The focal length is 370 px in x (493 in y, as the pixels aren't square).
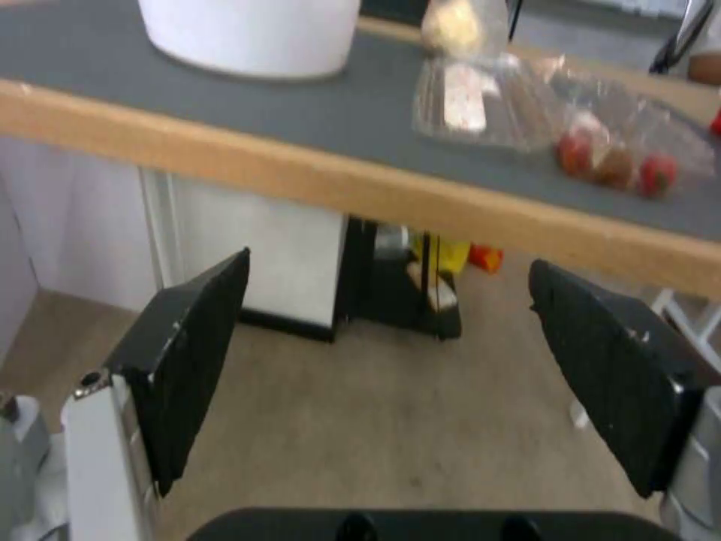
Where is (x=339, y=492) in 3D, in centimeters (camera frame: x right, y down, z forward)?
(-4.9, 40.1, 88.7)

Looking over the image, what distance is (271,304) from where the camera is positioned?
1209 mm

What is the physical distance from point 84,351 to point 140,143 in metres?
1.12

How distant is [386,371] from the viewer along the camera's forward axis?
117.3 cm

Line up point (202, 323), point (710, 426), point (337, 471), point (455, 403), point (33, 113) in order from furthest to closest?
point (455, 403) → point (337, 471) → point (33, 113) → point (202, 323) → point (710, 426)

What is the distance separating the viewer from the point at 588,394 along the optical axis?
96 mm

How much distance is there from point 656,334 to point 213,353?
0.11 m

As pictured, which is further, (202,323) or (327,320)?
(327,320)

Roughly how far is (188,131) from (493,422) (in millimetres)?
1091

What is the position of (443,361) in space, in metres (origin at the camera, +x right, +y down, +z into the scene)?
(0.284, 0.225, 1.232)

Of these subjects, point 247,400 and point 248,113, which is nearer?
point 248,113

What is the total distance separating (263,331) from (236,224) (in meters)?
0.30

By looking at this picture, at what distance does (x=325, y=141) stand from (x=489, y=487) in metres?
0.93

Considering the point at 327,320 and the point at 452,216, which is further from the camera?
the point at 327,320

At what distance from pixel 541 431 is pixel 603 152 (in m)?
1.02

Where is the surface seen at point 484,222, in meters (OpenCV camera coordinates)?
(0.077, -0.024, 0.226)

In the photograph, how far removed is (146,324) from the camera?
0.09m

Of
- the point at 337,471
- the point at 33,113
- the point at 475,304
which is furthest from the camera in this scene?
the point at 475,304

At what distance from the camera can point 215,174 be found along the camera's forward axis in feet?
0.76

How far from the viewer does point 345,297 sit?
4.252ft

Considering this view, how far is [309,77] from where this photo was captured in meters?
0.31

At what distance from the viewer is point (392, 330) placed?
1.30 m

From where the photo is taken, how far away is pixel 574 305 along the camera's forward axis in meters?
0.10
